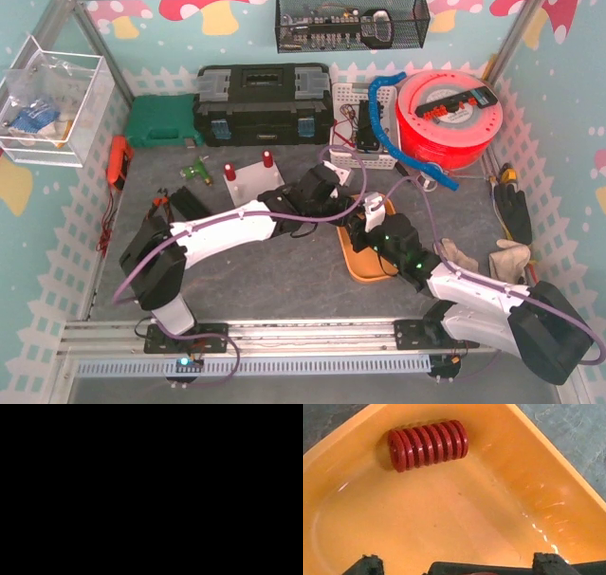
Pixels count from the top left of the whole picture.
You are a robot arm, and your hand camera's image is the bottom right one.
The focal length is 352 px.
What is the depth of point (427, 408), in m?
0.25
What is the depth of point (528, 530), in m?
0.28
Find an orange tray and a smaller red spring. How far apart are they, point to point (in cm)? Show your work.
Orange tray: pixel (348, 452), depth ≈ 22.2 cm
Smaller red spring: pixel (429, 445), depth ≈ 24.0 cm
Offset across the image ≈ 5.0 cm
Depth offset = 24.0 − 22.2 = 1.8 cm
Distance = √(offset across the image² + depth offset²) = √(5.0² + 1.8²) = 5.3 cm
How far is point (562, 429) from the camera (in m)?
0.33
